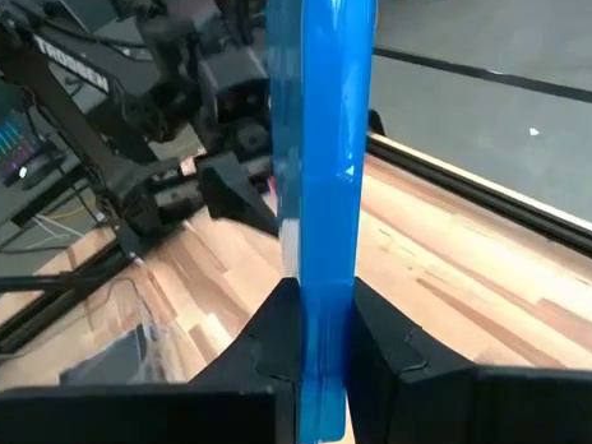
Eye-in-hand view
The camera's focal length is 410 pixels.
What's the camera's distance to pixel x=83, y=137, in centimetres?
~59.0 centimetres.
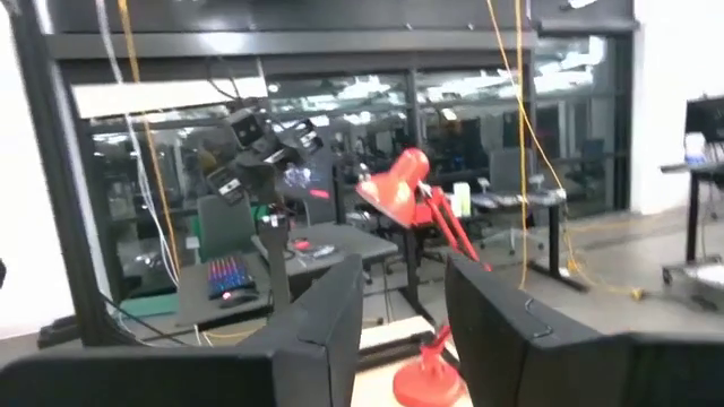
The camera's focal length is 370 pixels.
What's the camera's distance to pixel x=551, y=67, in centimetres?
~448.9 centimetres.
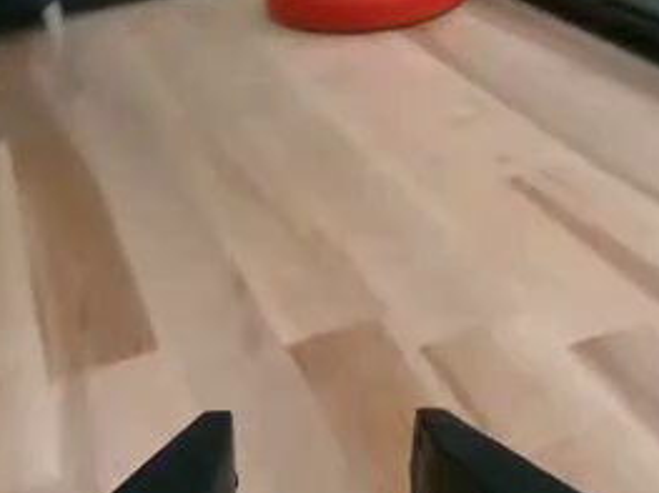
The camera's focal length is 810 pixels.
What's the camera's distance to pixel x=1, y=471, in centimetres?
~25.5 centimetres.
